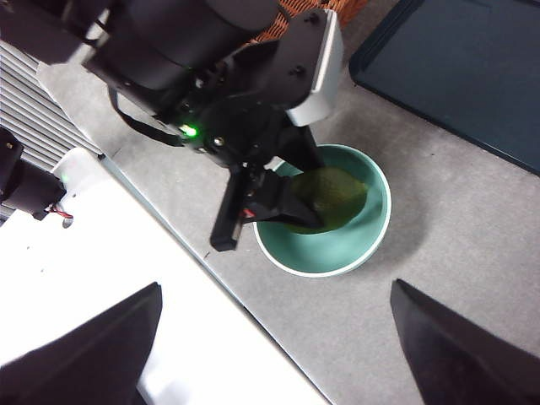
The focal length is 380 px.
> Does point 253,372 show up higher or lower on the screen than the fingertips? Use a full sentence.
Point 253,372 is lower in the photo.
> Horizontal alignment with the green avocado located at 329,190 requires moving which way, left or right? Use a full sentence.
In this image, the green avocado located at 329,190 sits on the gripper's right.
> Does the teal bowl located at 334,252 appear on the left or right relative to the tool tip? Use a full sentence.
Compared with the jaws, the teal bowl located at 334,252 is off to the right.
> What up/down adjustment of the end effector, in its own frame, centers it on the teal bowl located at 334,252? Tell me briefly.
The gripper should go 9.8 cm down.
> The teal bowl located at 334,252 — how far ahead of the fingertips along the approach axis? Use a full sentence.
The remaining forward travel before the fingers are even with the teal bowl located at 334,252 is 20.4 cm.
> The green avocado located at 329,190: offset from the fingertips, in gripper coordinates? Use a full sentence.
Move the gripper 4.0 cm to the right, 2.5 cm down and 16.8 cm forward.
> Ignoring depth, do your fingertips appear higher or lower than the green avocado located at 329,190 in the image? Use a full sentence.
In the image, the fingertips appear lower than the green avocado located at 329,190.
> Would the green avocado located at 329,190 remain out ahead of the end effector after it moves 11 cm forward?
yep
